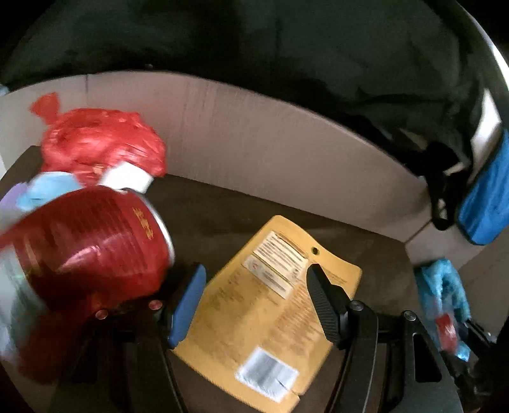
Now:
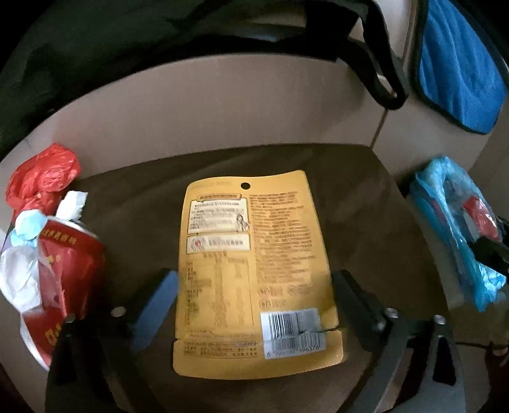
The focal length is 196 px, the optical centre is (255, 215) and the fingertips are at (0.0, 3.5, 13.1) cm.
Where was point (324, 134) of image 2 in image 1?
[378, 228]
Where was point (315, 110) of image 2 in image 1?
[385, 209]
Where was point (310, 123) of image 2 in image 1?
[375, 218]
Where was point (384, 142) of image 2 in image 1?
[413, 243]
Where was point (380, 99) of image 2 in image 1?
[434, 219]
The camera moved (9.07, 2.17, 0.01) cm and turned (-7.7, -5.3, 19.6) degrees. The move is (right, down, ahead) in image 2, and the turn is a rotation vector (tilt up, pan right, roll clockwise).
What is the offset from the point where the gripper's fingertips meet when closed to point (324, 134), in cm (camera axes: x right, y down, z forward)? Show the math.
In image 1: (378, 228)
Lens distortion: too large to triangulate
Depth ≈ 19.1 cm
Right of the camera ≈ 7.4 cm
Down from the camera ≈ -8.7 cm
Offset = (right, down, depth) − fingertips = (7.4, -8.7, 19.1) − (0.0, 3.5, 13.1) = (7.4, -12.2, 6.0) cm
Between the fingers? no
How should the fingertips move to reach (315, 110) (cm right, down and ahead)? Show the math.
In image 1: (385, 209)
Lens distortion: too large to triangulate
Depth ≈ 16.6 cm
Right of the camera ≈ 5.8 cm
Down from the camera ≈ -10.3 cm
Offset = (right, down, depth) − fingertips = (5.8, -10.3, 16.6) − (0.0, 3.5, 13.1) = (5.8, -13.8, 3.5) cm
Between the fingers? no
